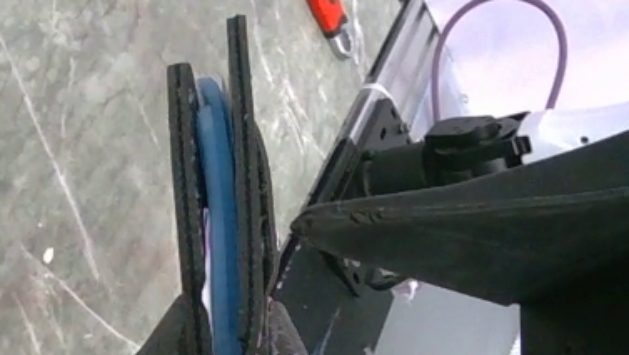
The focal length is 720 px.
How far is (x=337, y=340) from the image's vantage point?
0.54m

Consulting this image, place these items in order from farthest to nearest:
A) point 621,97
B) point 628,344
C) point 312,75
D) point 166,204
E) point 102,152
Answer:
1. point 621,97
2. point 312,75
3. point 166,204
4. point 102,152
5. point 628,344

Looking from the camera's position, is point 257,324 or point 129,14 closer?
point 257,324

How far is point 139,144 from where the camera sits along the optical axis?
41.7 cm

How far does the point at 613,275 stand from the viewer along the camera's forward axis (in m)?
0.19

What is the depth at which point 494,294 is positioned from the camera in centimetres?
21.1

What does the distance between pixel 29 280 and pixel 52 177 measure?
5.6 centimetres

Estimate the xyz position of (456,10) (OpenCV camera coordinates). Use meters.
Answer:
(0.155, -0.182, 0.822)

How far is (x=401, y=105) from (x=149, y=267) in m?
0.39

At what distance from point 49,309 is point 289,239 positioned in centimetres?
21.7

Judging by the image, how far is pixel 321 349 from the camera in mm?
522

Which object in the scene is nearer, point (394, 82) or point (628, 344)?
point (628, 344)

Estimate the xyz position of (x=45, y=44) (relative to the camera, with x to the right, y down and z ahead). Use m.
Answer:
(-0.141, -0.070, 0.375)

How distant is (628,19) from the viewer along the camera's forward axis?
76.5 cm

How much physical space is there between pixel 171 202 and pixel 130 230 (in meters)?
0.04

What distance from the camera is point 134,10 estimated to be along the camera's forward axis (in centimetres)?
43.7

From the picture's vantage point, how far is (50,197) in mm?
356

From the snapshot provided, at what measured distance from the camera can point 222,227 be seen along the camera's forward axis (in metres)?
0.10

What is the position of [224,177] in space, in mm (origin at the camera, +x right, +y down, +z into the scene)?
(-14, 0, 109)

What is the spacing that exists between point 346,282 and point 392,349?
92 millimetres

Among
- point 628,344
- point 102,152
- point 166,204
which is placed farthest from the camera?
point 166,204

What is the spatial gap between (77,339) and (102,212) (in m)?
0.07
